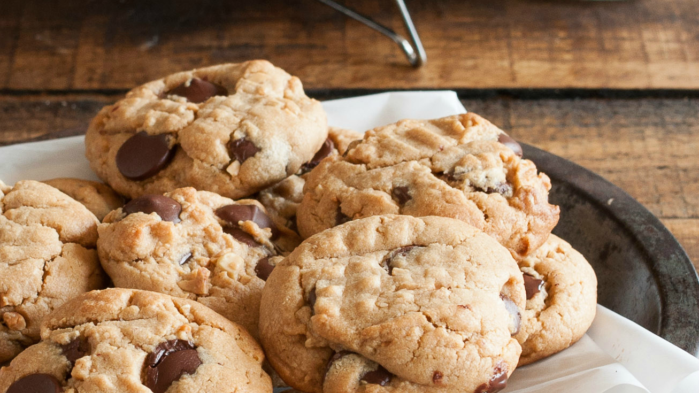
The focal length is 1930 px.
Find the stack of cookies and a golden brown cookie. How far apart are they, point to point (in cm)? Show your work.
Stack of cookies: at (229, 292), depth ≈ 50.9 cm
Golden brown cookie: at (393, 316), depth ≈ 47.1 cm
Offset in the image plane ≈ 4.0 cm
Depth offset = 50.9 - 47.1 = 3.8 cm
Total distance = √(offset in the image plane² + depth offset²) = √(4.0² + 3.8²) = 5.5 cm
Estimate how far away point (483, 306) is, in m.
0.474
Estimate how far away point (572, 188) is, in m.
0.566
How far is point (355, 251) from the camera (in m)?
0.494
